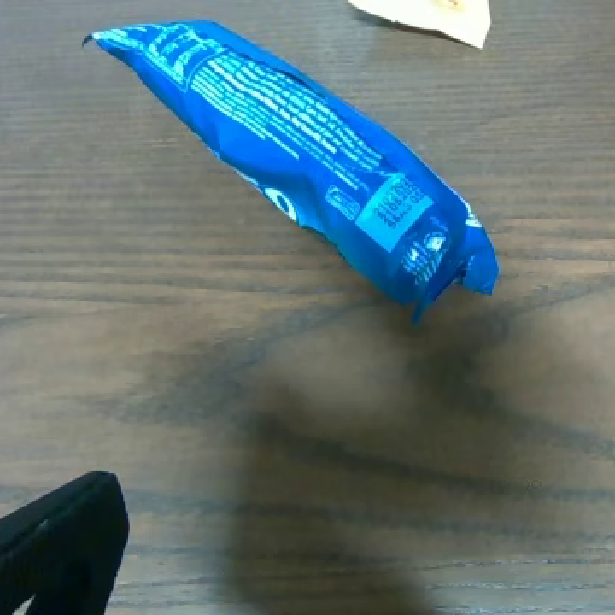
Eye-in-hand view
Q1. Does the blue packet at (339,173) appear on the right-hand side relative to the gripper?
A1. No

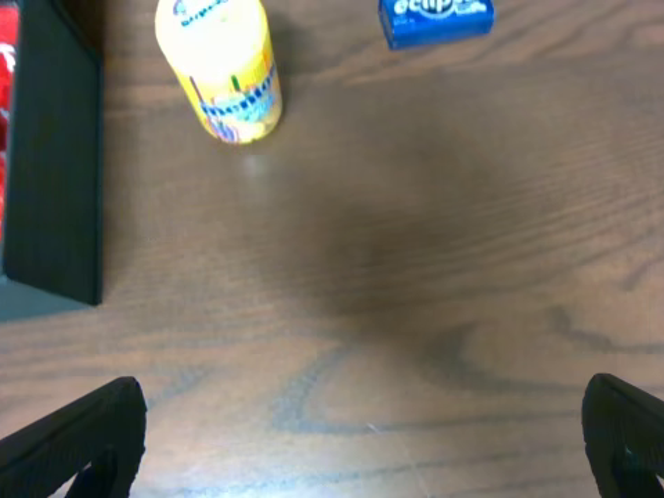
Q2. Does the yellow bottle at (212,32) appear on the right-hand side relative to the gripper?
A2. No

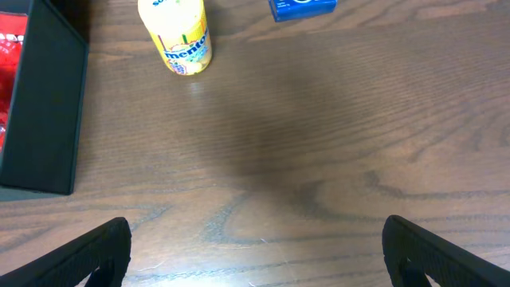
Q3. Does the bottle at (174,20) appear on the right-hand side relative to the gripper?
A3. No

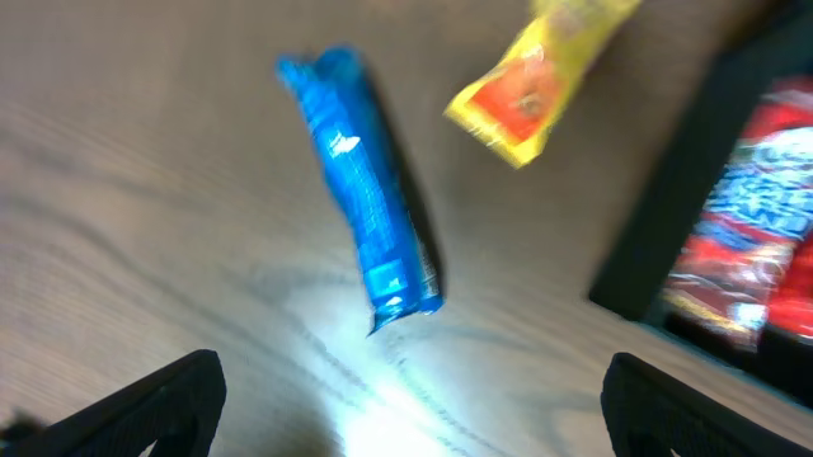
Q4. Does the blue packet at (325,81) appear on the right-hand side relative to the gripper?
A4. No

